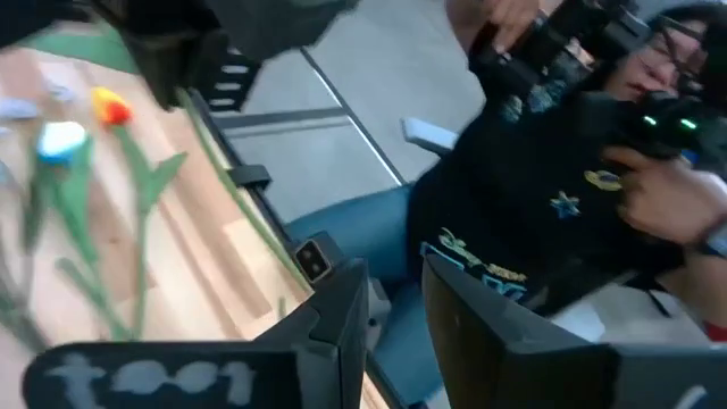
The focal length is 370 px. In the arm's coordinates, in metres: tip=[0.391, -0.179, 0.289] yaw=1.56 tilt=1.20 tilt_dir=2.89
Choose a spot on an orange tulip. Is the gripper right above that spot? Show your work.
Orange tulip: pixel (109, 107)
Going straight down, the gripper lands: below the picture
Error right in the picture ≈ -0.197 m
Error up in the picture ≈ 0.309 m
Picture right, in the arm's axes = (cos(yaw), sin(yaw)) = (cos(1.56), sin(1.56)) = (0.011, 1.000)
Picture up, in the arm's axes = (-sin(yaw), cos(yaw)) = (-1.000, 0.011)
Move = error right · picture right + error up · picture up = -0.197 · (0.011, 1.000) + 0.309 · (-1.000, 0.011) = (-0.311, -0.194) m
Goal = tip + move = (0.391, -0.179) + (-0.311, -0.194) = (0.080, -0.373) m
Distance to move = √((-0.311)² + (-0.194)²) = 0.367 m
Lined up (within 0.02 m)? 0.367 ≥ 0.02, so no
